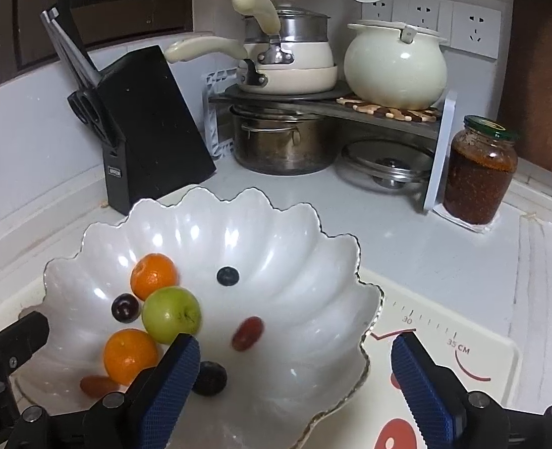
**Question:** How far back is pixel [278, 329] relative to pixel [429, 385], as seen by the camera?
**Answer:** 17.9 centimetres

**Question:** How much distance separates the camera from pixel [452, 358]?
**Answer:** 22.1 centimetres

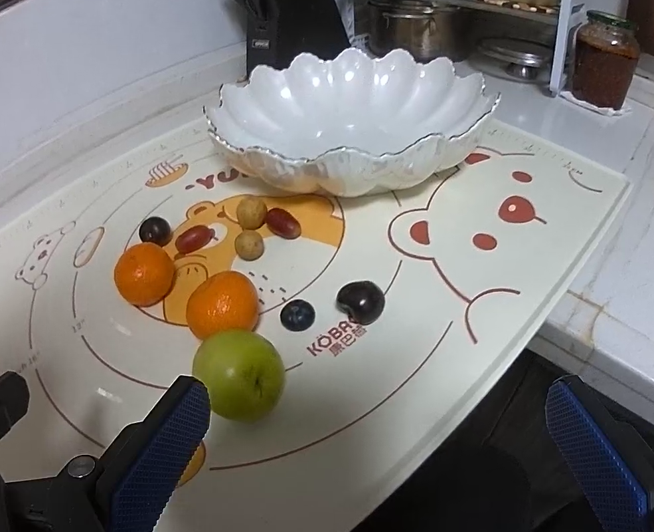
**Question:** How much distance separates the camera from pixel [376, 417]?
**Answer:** 20.9 centimetres

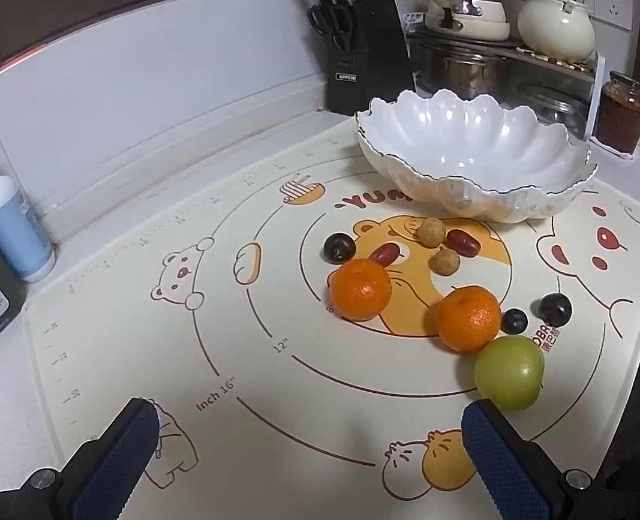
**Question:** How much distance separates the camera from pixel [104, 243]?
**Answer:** 39.1 centimetres

